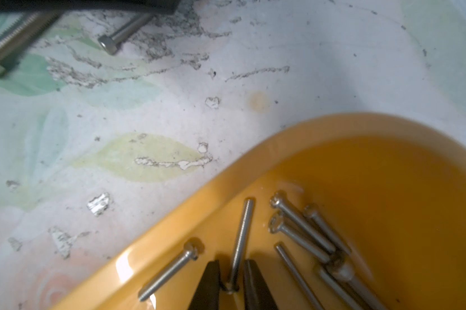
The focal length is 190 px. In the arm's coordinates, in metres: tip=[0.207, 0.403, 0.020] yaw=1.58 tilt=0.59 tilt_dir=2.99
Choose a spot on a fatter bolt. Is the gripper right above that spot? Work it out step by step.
Fatter bolt: pixel (5, 47)
Going straight down, the gripper lands at: (228, 267)
Gap right in the image ~ -0.116 m
Gap up in the image ~ 0.104 m
Image right, in the arm's axes = (cos(yaw), sin(yaw)) = (cos(1.58), sin(1.58)) = (-0.009, 1.000)
Image up, in the arm's axes = (-sin(yaw), cos(yaw)) = (-1.000, -0.009)
Move = gap right * image right + gap up * image up = -0.116 * (-0.009, 1.000) + 0.104 * (-1.000, -0.009) = (-0.103, -0.117) m
New position = tip + move = (0.207, 0.403) + (-0.103, -0.117) = (0.104, 0.286) m
Length of the move = sqrt((-0.103)**2 + (-0.117)**2) = 0.156 m
Lined up (within 0.02 m)? 0.156 >= 0.02, so no
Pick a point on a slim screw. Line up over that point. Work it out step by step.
Slim screw: pixel (242, 233)
Going straight down, the gripper lands at: (228, 267)
Gap right in the image ~ 0.007 m
Gap up in the image ~ 0.016 m
Image right, in the arm's axes = (cos(yaw), sin(yaw)) = (cos(1.58), sin(1.58)) = (-0.009, 1.000)
Image up, in the arm's axes = (-sin(yaw), cos(yaw)) = (-1.000, -0.009)
Move = gap right * image right + gap up * image up = 0.007 * (-0.009, 1.000) + 0.016 * (-1.000, -0.009) = (-0.016, 0.007) m
New position = tip + move = (0.207, 0.403) + (-0.016, 0.007) = (0.191, 0.410) m
Length of the move = sqrt((-0.016)**2 + 0.007**2) = 0.017 m
Lined up to begin with (within 0.02 m)? 0.017 < 0.02, so yes
